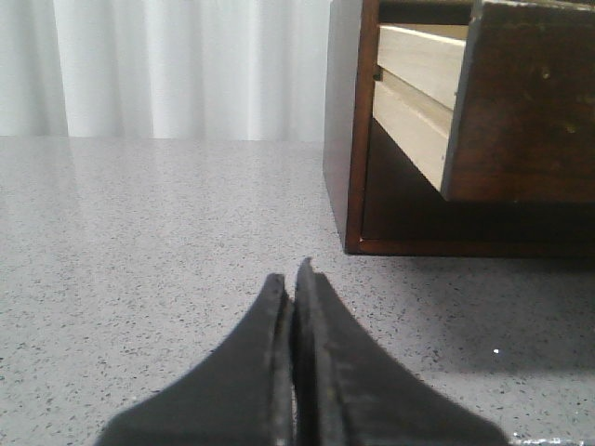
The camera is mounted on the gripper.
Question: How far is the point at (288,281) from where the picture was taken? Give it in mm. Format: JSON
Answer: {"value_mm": 338}

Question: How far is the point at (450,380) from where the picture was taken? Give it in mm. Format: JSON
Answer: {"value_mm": 242}

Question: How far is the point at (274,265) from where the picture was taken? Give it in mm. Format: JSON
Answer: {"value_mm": 360}

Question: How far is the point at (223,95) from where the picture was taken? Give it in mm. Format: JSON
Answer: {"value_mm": 768}

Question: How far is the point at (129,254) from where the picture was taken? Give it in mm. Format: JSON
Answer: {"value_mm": 376}

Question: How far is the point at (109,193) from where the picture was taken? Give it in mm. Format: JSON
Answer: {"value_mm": 521}

